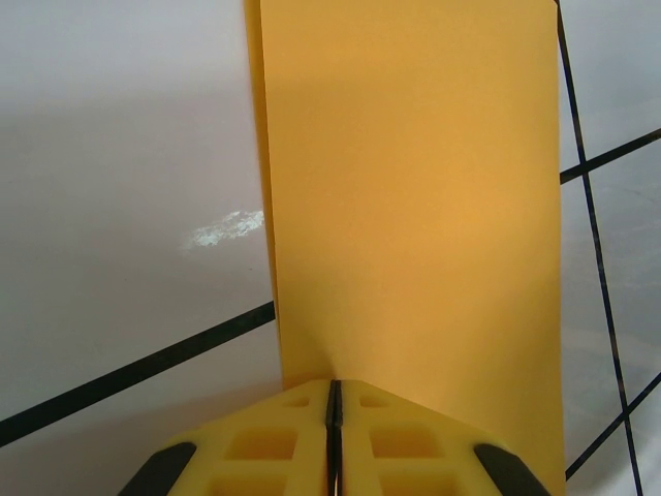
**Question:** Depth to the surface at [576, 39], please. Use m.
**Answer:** Around 0.138 m.

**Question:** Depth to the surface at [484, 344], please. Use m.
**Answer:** Around 0.118 m.

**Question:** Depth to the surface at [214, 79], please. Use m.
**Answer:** Around 0.080 m.

